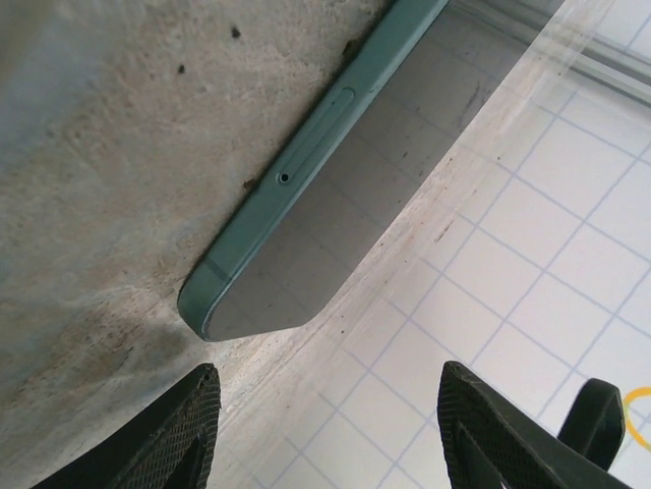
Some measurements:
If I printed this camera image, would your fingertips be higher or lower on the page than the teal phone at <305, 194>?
Lower.
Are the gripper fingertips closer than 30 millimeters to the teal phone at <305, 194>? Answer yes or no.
No.
